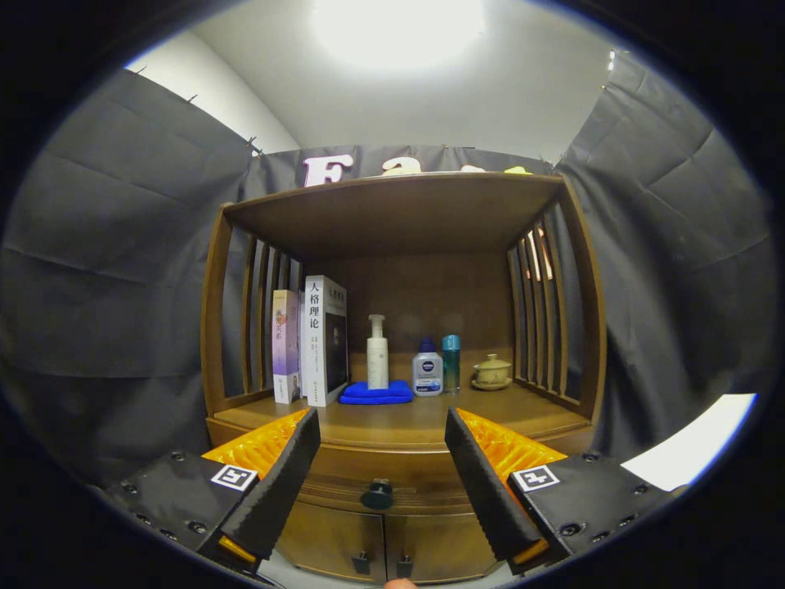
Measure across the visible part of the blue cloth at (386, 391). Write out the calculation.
True size: about 12.8 cm
Edges: (342, 393), (411, 391)
Size in the image = sqrt((411 - 342)^2 + (393 - 391)^2) = 69 px
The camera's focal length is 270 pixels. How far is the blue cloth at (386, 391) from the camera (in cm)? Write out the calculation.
Depth = focal length * true size / size in the image = 270 * 12.8 / 69 = 50.1 cm
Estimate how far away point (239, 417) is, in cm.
33.5
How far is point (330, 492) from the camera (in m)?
0.28
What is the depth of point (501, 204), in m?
0.40
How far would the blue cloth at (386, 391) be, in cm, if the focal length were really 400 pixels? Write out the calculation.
Depth = focal length * true size / size in the image = 400 * 12.8 / 69 = 74.2 cm
